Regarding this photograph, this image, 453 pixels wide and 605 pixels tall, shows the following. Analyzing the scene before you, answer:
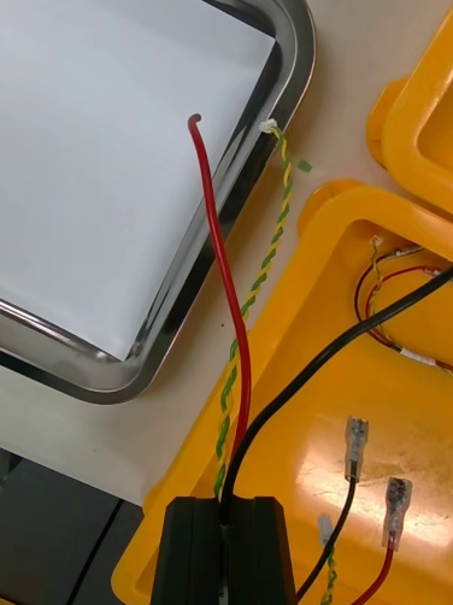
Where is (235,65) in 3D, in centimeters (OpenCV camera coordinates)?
(0.5, -12.4, 24.3)

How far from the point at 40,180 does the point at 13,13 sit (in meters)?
0.087

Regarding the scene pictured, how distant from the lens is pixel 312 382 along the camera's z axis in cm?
31.9

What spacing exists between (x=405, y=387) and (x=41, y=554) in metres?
1.505

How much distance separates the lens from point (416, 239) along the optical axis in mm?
212

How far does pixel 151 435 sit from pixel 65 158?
200mm

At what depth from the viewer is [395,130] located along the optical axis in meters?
0.194

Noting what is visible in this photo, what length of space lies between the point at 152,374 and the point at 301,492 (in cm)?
15.4

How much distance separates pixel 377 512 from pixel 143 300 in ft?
0.774

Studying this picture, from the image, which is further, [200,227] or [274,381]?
[274,381]

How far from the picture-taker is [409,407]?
1.058ft

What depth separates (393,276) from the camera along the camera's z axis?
287 millimetres

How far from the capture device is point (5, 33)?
243mm

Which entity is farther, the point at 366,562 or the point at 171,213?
the point at 366,562

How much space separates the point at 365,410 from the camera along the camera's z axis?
0.325 meters

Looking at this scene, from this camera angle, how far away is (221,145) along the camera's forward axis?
0.850 ft

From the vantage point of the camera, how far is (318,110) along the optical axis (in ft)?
0.837

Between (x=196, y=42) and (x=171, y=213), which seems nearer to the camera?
(x=196, y=42)

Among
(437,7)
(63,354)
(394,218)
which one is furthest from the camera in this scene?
(63,354)

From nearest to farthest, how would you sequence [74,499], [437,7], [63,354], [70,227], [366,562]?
[437,7] < [70,227] < [63,354] < [366,562] < [74,499]

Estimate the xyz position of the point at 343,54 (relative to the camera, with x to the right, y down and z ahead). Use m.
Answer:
(0.062, -0.131, 0.243)

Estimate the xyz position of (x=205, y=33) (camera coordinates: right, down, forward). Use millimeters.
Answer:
(-11, -139, 237)

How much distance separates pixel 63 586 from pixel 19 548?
0.628 feet
